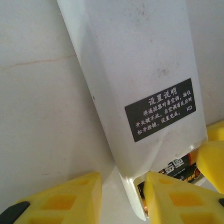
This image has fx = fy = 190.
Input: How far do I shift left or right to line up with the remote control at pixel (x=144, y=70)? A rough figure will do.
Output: Best guess: 8 mm to the right.
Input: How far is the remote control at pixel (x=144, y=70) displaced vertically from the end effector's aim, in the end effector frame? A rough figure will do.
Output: Should be 54 mm up.
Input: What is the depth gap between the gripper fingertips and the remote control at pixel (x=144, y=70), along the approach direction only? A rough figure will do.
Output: Roughly 8 mm ahead of the tips.
